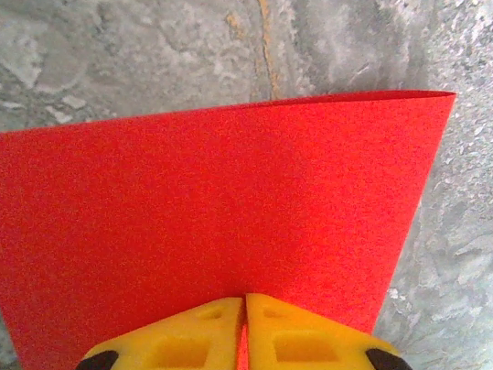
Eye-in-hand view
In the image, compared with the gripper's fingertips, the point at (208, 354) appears lower.
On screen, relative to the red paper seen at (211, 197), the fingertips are lower.
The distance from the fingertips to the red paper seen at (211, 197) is 4 cm.
